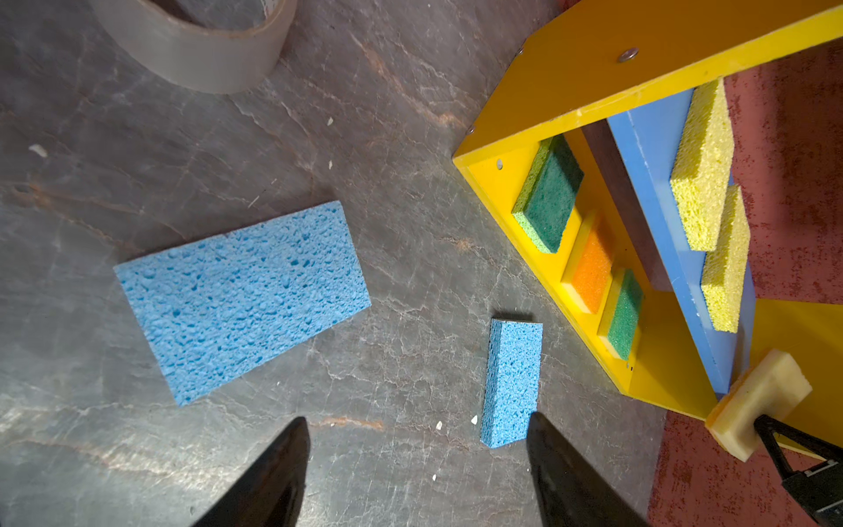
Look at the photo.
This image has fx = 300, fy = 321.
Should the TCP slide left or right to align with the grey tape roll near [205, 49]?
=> left
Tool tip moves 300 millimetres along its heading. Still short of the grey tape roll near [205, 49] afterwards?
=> nope
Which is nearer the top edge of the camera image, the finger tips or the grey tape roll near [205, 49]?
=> the grey tape roll near [205, 49]
